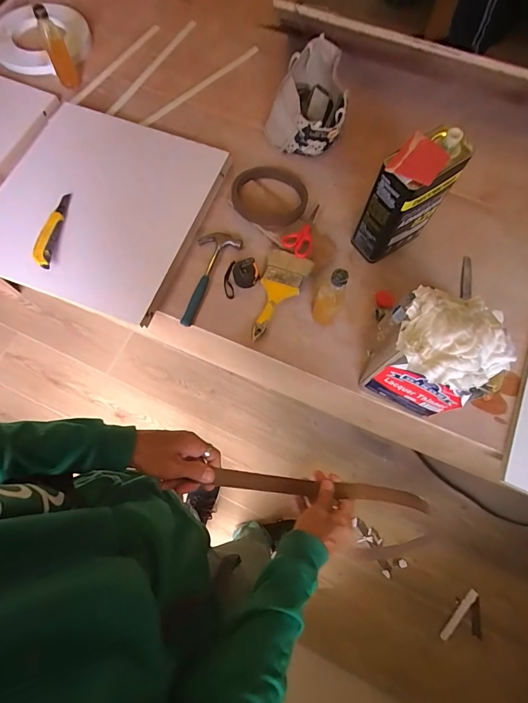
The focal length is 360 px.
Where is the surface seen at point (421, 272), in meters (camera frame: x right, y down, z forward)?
(0.377, -0.191, 0.873)

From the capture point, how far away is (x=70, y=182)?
3.642 feet

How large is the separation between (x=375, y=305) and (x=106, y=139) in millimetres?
897

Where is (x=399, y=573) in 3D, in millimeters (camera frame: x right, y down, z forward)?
(460, 754, 1234)

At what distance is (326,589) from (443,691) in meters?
0.427

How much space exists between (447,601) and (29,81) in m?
2.074

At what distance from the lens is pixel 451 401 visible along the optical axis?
62.5 cm

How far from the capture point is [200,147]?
1008 millimetres

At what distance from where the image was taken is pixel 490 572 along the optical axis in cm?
122.8

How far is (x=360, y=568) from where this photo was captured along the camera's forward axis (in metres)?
1.240

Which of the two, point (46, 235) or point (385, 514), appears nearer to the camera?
point (46, 235)

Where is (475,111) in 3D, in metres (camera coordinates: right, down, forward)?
(0.592, -0.674, 1.021)

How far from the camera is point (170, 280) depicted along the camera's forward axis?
0.852 metres

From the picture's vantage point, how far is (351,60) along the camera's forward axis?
1095mm

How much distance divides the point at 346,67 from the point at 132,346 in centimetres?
123.4

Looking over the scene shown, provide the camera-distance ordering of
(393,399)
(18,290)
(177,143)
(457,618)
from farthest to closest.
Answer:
1. (18,290)
2. (457,618)
3. (177,143)
4. (393,399)

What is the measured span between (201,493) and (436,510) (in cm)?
82.8

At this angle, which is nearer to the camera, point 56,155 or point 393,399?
point 393,399

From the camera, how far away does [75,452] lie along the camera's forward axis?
40.3 cm

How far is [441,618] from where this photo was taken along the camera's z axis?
1.182 m

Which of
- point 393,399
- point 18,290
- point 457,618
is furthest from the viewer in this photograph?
point 18,290

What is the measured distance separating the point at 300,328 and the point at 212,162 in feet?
1.889

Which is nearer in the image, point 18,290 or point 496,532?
point 496,532
